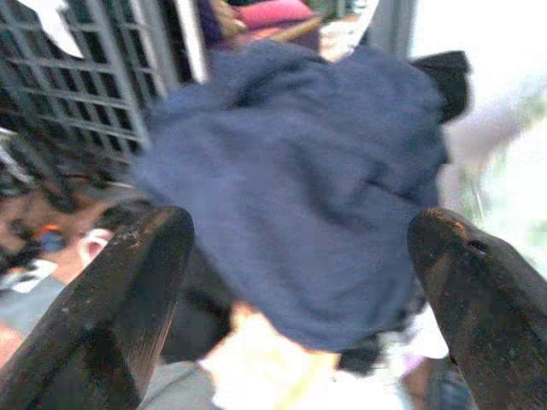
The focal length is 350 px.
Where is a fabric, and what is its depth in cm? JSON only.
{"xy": [301, 161], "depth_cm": 20.3}
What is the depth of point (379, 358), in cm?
28.2
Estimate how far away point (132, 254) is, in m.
0.069
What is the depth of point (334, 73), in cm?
22.3
